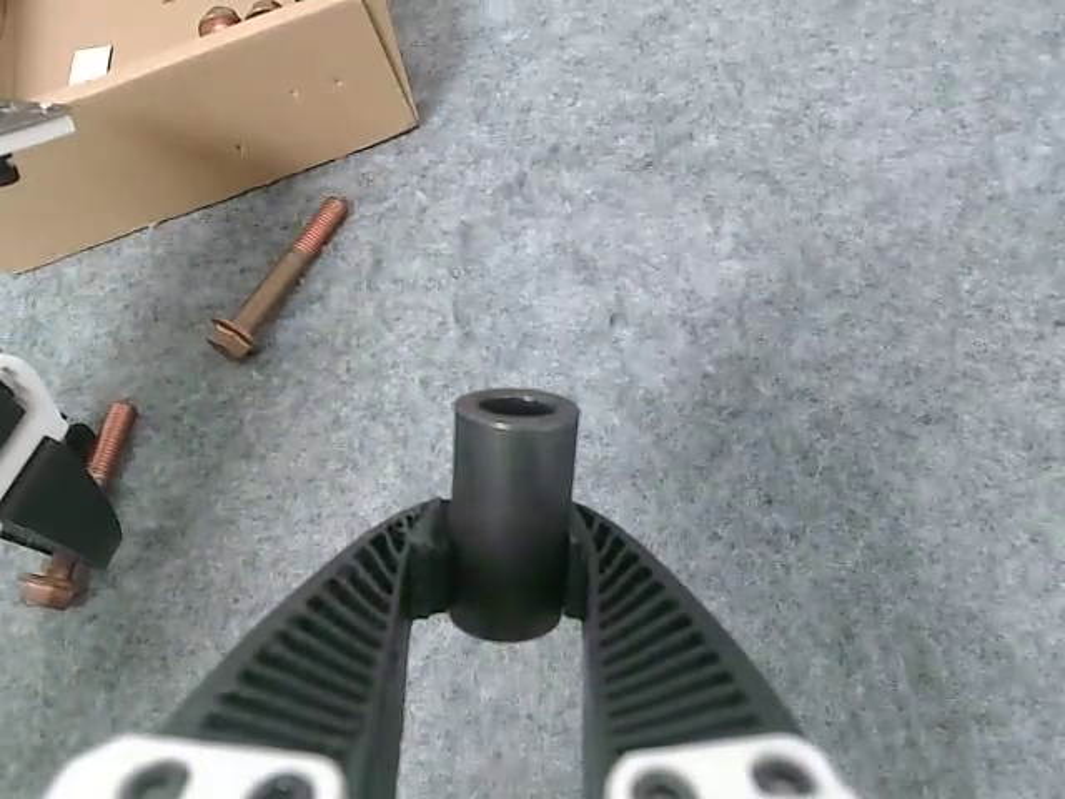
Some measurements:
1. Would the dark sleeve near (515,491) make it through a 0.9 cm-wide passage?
No.
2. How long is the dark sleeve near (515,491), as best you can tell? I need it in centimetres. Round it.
~4 cm.
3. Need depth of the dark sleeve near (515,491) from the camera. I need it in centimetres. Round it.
~11 cm.
